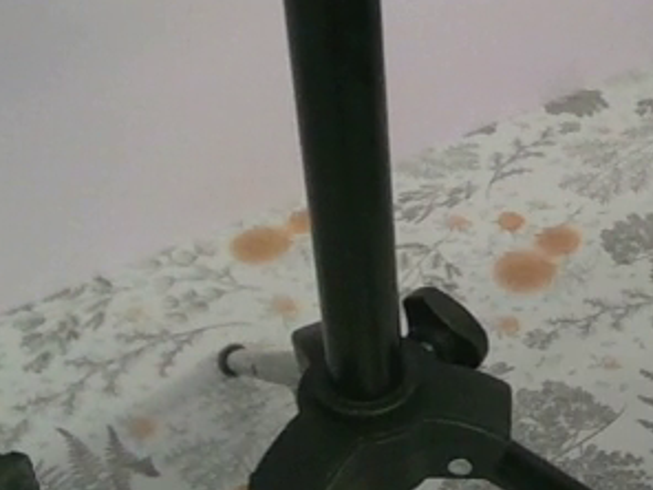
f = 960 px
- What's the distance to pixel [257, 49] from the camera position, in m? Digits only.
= 0.627
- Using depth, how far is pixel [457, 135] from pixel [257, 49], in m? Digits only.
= 0.202
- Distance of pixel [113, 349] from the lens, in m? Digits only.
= 0.603
